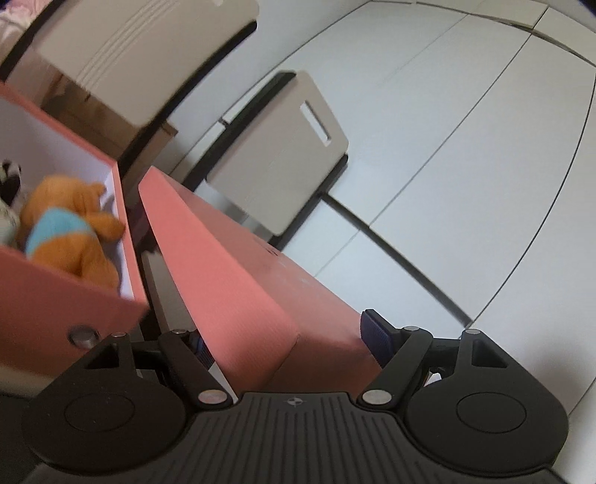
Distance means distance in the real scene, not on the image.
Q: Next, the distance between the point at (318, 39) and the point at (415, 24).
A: I'd say 54.7 cm.
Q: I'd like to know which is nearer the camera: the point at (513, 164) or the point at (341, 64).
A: That's the point at (513, 164).
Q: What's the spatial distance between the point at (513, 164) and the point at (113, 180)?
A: I get 87.7 cm.
